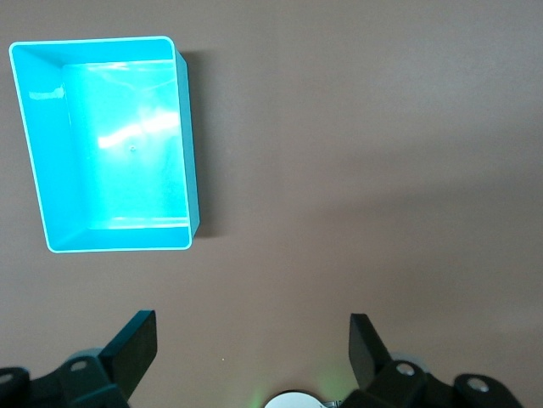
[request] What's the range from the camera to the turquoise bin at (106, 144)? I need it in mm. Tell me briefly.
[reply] The turquoise bin at (106, 144) sits about 600 mm away.
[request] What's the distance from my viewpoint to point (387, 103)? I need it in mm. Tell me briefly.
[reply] That's 578 mm.
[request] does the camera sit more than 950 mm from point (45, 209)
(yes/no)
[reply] No
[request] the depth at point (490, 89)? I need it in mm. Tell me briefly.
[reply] Close to 571 mm.
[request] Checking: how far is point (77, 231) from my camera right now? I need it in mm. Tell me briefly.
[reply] 605 mm from the camera.
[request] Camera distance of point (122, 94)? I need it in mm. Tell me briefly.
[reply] About 581 mm from the camera.
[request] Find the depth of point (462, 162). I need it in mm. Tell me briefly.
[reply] Close to 599 mm.
